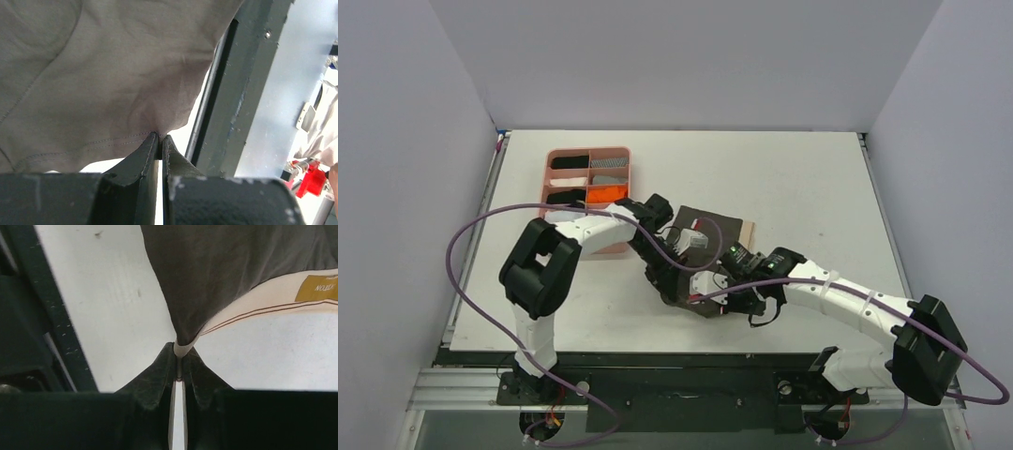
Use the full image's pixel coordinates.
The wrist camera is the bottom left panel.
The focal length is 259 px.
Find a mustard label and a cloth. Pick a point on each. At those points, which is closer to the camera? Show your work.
Mustard label: pixel (327, 286), depth: about 21.1 cm
Cloth: pixel (243, 228), depth: about 17.2 cm
Depths: 17.2 < 21.1
Closer to the camera: cloth
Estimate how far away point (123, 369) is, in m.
0.239
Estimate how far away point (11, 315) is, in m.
0.196
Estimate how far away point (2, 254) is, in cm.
17.1
